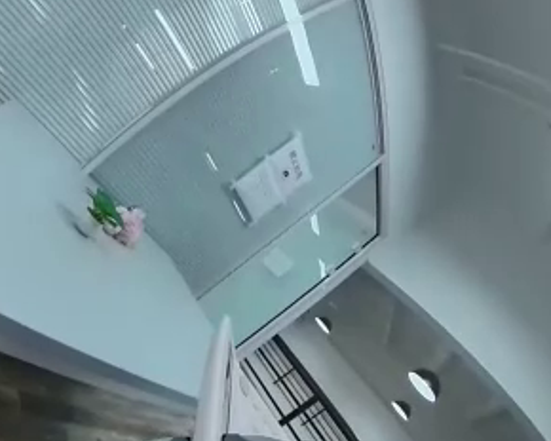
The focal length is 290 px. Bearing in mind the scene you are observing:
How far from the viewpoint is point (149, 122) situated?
1.142 metres

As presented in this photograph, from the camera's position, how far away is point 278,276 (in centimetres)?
237.5

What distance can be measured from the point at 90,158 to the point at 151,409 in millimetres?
1563

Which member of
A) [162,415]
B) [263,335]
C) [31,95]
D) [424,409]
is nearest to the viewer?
[31,95]

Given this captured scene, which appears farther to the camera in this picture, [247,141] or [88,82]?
[247,141]

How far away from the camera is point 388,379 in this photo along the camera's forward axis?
4.172 meters

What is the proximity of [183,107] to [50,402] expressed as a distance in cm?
143.3

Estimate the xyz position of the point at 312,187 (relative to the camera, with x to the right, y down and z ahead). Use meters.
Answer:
(0.246, -0.222, 1.997)

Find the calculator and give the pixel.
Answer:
(208, 422)

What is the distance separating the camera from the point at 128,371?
29.5 centimetres

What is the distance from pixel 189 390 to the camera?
42.0 centimetres

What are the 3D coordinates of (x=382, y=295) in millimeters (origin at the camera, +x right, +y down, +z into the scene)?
(1615, 1039, 4190)

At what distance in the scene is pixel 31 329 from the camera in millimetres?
192

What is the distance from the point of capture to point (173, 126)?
124.6cm

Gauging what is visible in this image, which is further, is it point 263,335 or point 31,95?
point 263,335

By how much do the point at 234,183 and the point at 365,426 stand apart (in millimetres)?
4509

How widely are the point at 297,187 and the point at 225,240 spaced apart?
574 mm

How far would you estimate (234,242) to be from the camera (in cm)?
180.7
